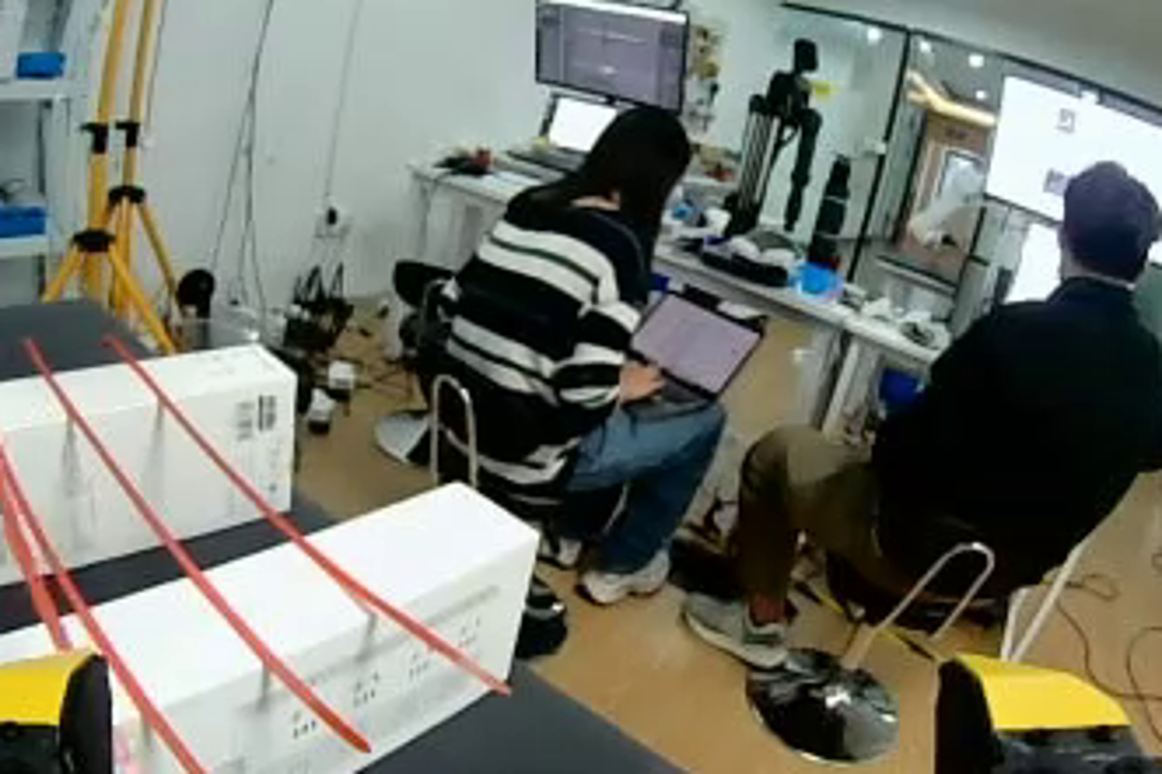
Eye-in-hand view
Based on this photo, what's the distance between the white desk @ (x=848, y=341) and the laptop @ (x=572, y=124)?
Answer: 1380 mm
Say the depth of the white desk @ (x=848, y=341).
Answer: 1652 mm
